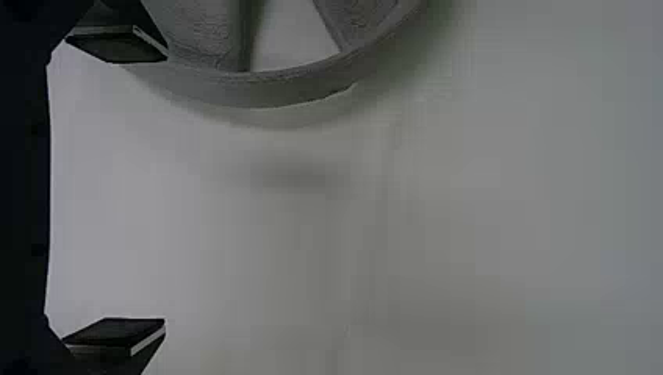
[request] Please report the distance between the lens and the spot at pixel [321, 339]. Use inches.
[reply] It's roughly 9.7 in from the lens.
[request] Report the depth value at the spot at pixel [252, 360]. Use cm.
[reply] Its depth is about 24.4 cm.
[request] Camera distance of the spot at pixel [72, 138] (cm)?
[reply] The depth is 24.2 cm.
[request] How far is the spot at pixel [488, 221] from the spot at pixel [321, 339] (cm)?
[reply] About 15.4 cm apart.
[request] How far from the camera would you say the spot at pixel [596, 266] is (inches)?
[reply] Close to 10.2 in.
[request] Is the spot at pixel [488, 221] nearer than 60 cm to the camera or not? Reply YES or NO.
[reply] YES
